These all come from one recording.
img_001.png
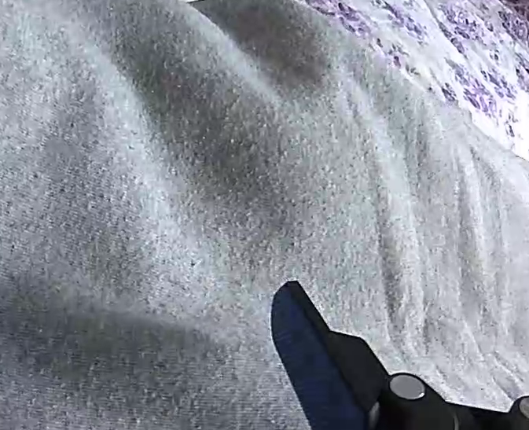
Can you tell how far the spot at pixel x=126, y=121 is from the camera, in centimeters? 14
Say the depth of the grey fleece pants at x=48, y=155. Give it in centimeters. 12
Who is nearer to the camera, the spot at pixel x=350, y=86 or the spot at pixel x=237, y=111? spot at pixel x=237, y=111
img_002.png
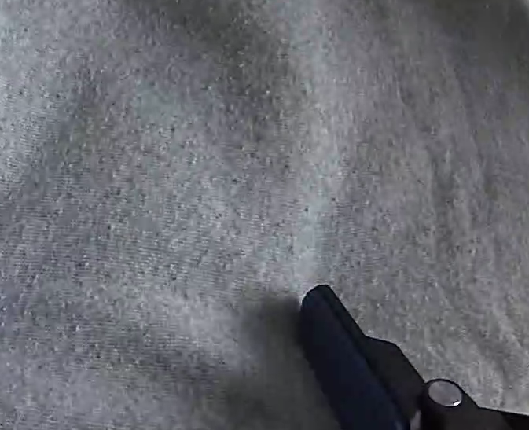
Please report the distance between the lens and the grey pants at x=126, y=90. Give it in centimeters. 12
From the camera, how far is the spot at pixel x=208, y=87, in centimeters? 13
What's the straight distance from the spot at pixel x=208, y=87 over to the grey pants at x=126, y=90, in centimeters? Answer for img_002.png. 2
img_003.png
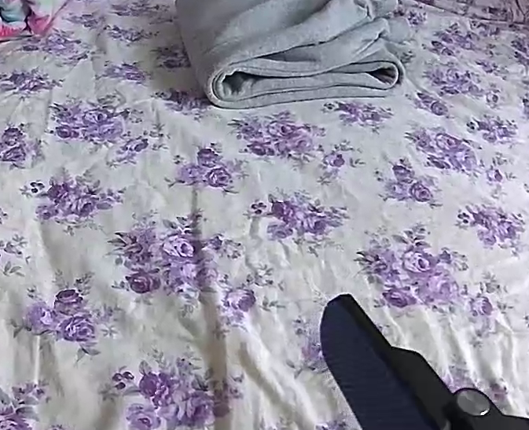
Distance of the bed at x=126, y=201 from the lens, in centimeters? 32
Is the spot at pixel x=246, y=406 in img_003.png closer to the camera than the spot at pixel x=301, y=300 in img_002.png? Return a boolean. false
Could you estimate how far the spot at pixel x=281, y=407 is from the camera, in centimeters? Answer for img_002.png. 11
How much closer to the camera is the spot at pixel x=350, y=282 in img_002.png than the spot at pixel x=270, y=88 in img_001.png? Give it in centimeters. 4
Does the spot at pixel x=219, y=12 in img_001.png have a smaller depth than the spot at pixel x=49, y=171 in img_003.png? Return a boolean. true
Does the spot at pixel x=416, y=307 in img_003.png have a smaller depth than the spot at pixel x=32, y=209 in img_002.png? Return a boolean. false
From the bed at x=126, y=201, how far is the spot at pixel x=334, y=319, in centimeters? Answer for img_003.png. 24
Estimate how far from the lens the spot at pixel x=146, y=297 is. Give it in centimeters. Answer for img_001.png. 12
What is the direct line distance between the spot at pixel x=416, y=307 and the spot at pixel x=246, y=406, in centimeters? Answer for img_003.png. 12
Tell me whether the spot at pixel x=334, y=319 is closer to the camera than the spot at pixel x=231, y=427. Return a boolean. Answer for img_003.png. true
